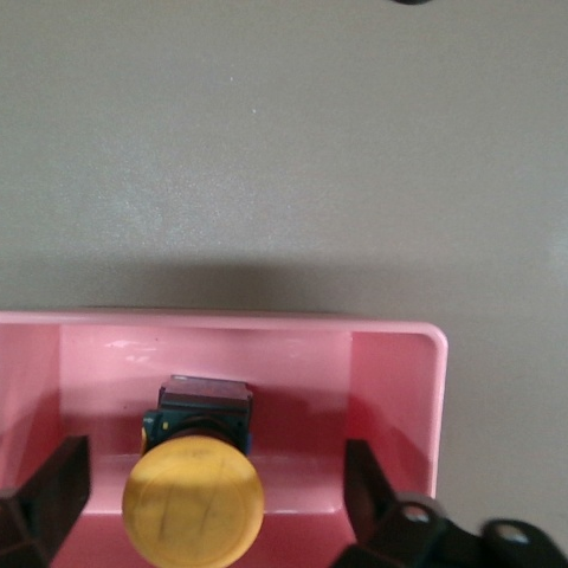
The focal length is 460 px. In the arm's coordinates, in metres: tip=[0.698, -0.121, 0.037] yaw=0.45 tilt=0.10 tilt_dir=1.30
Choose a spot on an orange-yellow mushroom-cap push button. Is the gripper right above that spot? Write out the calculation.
Orange-yellow mushroom-cap push button: at (192, 510)
Where the gripper would land: (221, 452)
Error right in the image ~ -0.008 m
Error up in the image ~ 0.003 m
Image right, in the arm's axes = (cos(yaw), sin(yaw)) = (cos(0.45), sin(0.45)) = (0.900, 0.435)
Image up, in the arm's axes = (-sin(yaw), cos(yaw)) = (-0.435, 0.900)
Move = error right * image right + error up * image up = -0.008 * (0.900, 0.435) + 0.003 * (-0.435, 0.900) = (-0.009, -0.001) m
Goal = tip + move = (0.698, -0.121) + (-0.009, -0.001) = (0.689, -0.122) m
Length of the move = sqrt((-0.009)**2 + (-0.001)**2) = 0.009 m
Lined up (within 0.02 m)? 0.009 < 0.02, so yes
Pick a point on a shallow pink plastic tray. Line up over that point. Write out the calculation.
Shallow pink plastic tray: at (391, 379)
Where the gripper would land: (221, 452)
Error right in the image ~ 0.062 m
Error up in the image ~ 0.025 m
Image right, in the arm's axes = (cos(yaw), sin(yaw)) = (cos(0.45), sin(0.45)) = (0.900, 0.435)
Image up, in the arm's axes = (-sin(yaw), cos(yaw)) = (-0.435, 0.900)
Move = error right * image right + error up * image up = 0.062 * (0.900, 0.435) + 0.025 * (-0.435, 0.900) = (0.045, 0.049) m
Goal = tip + move = (0.698, -0.121) + (0.045, 0.049) = (0.743, -0.072) m
Length of the move = sqrt(0.045**2 + 0.049**2) = 0.067 m
Lined up to begin with (within 0.02 m)? 0.067 >= 0.02, so no
